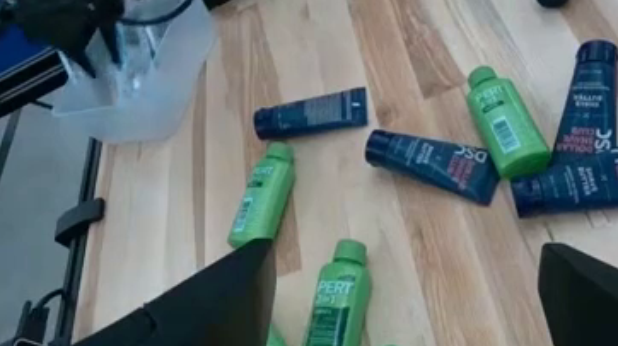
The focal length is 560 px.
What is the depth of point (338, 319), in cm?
37.0
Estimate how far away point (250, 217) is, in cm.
44.8
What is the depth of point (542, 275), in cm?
10.7
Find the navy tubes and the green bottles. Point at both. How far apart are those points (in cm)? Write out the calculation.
Navy tubes: at (598, 179), depth ~ 35.5 cm
Green bottles: at (333, 307), depth ~ 37.6 cm
Offset in the image plane ~ 19.1 cm
Depth offset = 37.6 - 35.5 = 2.1 cm
Straight-line distance = sqrt(offset in the image plane**2 + depth offset**2) = sqrt(19.1**2 + 2.1**2) = 19.2 cm
